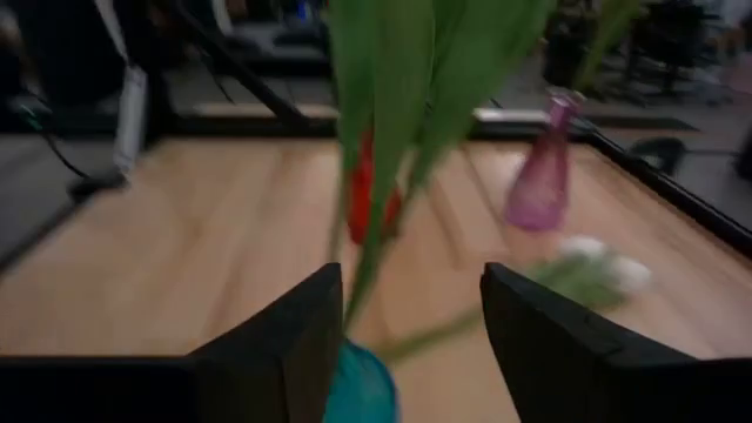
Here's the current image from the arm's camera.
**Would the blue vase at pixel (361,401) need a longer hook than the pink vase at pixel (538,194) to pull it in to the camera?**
no

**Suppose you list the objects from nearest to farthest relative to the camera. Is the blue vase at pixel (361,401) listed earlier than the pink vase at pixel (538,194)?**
yes

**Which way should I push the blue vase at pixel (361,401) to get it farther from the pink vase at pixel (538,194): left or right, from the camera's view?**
left

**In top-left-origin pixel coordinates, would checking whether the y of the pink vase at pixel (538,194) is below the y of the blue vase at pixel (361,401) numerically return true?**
yes

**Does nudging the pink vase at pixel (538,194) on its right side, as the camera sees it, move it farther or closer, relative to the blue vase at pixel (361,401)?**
closer

